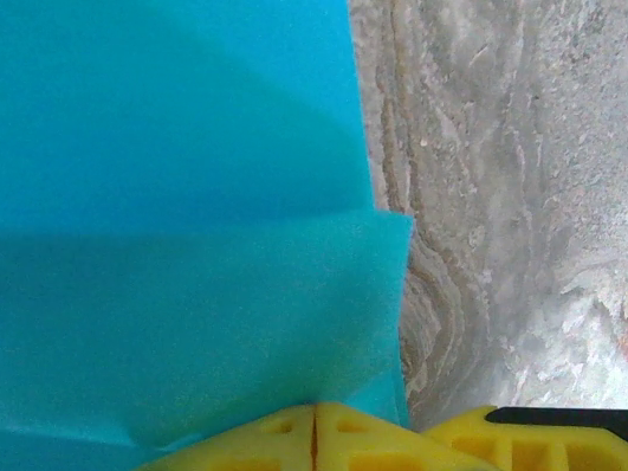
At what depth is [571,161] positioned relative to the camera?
0.130 m

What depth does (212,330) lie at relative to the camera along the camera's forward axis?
0.221ft

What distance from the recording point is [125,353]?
60 mm

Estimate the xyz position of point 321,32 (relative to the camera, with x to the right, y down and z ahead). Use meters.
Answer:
(0.001, -0.027, 0.064)

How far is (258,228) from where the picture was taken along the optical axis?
0.066m

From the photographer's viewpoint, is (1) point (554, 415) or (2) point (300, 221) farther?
(1) point (554, 415)

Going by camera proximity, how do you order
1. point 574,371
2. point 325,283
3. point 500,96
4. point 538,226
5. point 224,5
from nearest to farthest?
point 224,5 < point 325,283 < point 500,96 < point 538,226 < point 574,371

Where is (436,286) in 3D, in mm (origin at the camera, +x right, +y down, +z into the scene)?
(28, 12, 107)

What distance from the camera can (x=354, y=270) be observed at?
3.22 inches

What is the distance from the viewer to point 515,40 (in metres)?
0.095

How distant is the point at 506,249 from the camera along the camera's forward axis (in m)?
0.122

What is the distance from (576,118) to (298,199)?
93mm

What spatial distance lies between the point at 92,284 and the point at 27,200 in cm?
1.2

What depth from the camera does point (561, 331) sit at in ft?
0.568

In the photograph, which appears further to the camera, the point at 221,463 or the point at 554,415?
the point at 554,415

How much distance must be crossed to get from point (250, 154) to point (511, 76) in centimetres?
6.6

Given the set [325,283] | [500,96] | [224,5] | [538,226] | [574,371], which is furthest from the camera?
[574,371]

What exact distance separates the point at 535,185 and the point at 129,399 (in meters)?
0.107

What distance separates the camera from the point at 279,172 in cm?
6.6

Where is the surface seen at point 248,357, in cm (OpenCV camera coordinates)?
(-1.0, 2.0, 7.4)

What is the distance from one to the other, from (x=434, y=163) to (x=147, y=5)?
0.060 metres

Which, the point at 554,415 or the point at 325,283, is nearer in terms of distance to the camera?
the point at 325,283

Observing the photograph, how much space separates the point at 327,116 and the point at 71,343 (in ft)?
0.150
